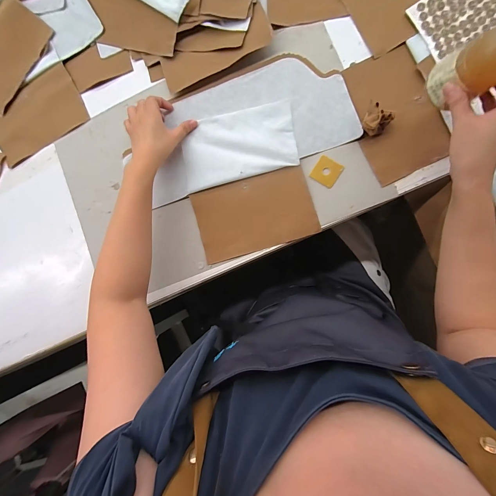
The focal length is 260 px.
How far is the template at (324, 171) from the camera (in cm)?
44.4
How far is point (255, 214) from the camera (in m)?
0.46
